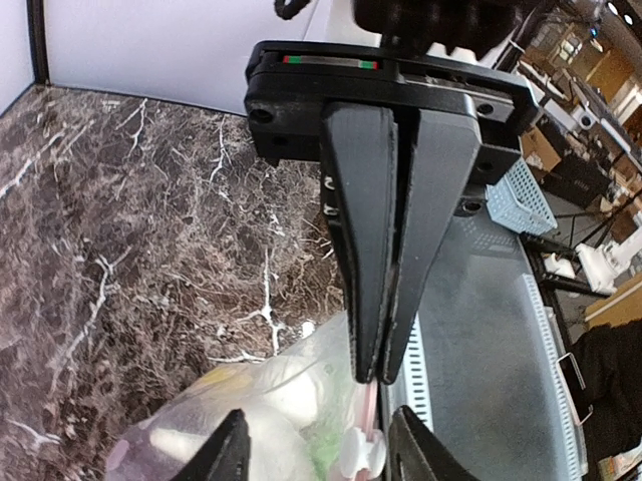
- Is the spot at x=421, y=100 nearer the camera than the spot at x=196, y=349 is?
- Yes.
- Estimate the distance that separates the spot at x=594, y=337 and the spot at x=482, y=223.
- 51.5 centimeters.
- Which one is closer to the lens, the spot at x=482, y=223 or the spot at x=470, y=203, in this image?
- The spot at x=470, y=203.
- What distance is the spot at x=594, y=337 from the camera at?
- 72.4 centimeters.
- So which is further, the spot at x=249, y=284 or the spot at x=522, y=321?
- The spot at x=522, y=321.
